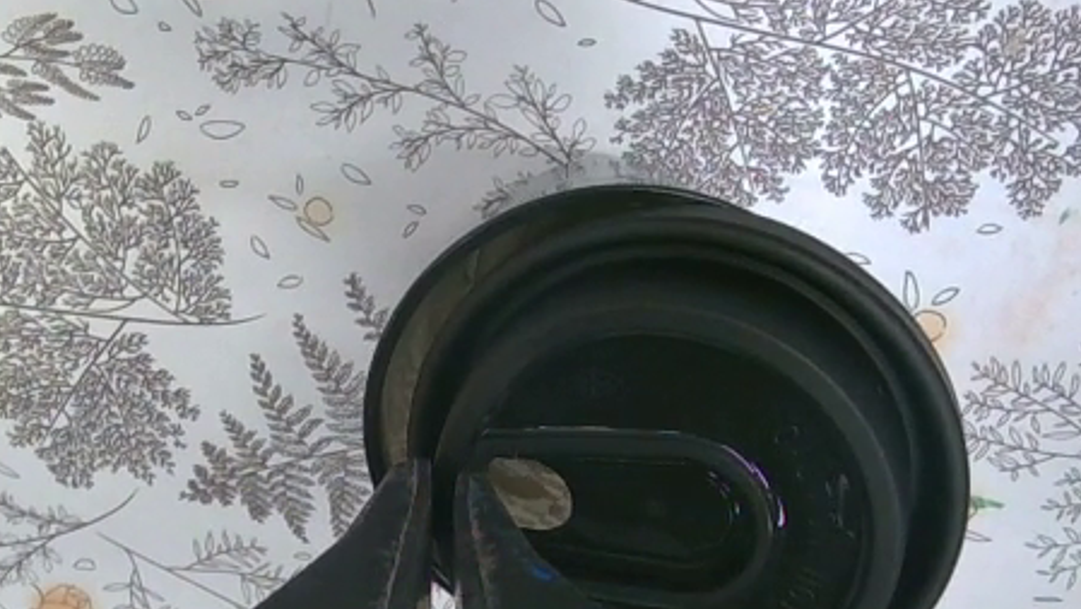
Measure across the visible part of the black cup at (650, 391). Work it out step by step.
Real size ≈ 9.8 cm
Edges: (436, 263), (950, 571)
Apparent size = √((950 − 436)² + (571 − 263)²) = 599 px
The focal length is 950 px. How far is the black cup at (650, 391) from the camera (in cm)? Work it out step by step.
Distance = focal length × real size / apparent size = 950 × 9.8 / 599 = 15.5 cm
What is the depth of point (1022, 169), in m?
0.23
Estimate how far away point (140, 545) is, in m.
0.30
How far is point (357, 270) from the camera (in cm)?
25.6
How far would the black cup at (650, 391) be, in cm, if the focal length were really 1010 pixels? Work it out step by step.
Distance = focal length × real size / apparent size = 1010 × 9.8 / 599 = 16.5 cm
